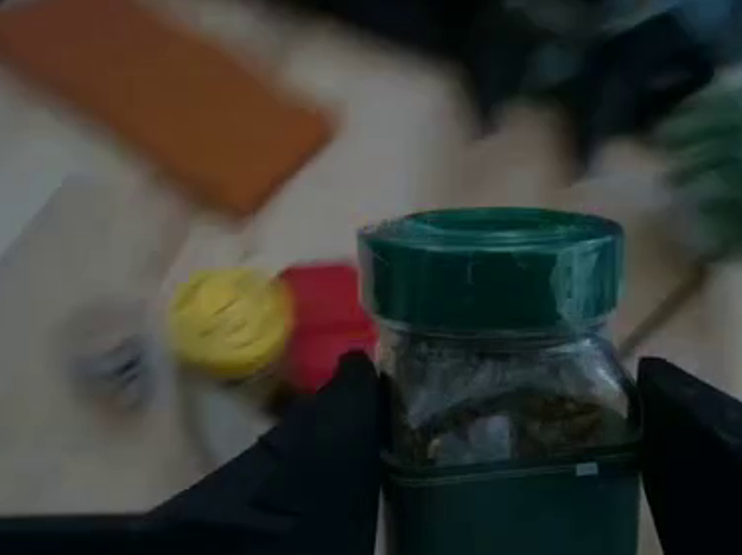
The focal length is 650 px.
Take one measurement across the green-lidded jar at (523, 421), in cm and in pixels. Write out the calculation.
Actual size ≈ 3.7 cm
Opposite edges: (393, 433), (635, 411)
Size in the image = sqrt((635 - 393)^2 + (433 - 411)^2) = 243 px
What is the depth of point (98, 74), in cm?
43.7
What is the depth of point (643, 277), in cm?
49.3
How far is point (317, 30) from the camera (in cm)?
54.6
